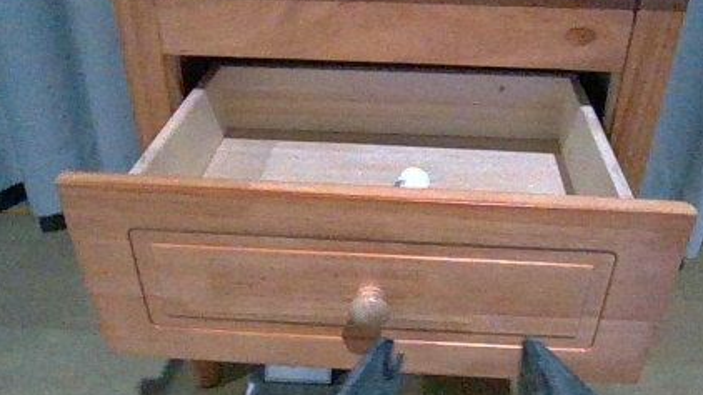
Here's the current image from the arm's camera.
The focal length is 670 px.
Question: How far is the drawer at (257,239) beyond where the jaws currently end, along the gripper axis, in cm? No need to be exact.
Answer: 26

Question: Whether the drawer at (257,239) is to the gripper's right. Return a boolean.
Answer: False

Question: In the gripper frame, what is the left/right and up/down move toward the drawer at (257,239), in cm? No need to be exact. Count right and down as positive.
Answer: [-9, 14]

